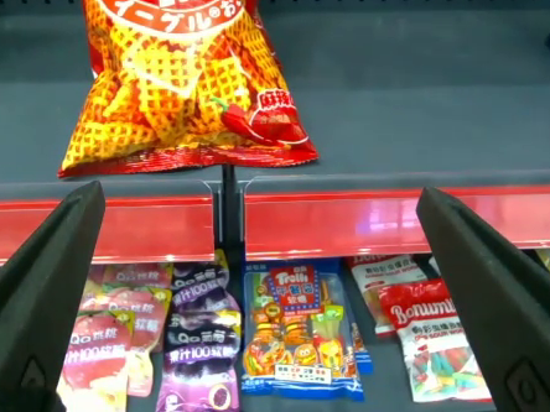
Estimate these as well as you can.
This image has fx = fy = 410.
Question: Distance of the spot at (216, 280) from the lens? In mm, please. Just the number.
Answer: 674

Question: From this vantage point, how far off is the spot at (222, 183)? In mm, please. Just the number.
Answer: 246

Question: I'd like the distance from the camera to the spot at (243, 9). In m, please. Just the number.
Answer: 0.234

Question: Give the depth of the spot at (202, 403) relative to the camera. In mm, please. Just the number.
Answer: 544

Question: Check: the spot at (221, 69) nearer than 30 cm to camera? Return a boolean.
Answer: True

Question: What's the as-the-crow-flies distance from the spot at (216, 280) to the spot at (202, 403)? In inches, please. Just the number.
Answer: 7.7

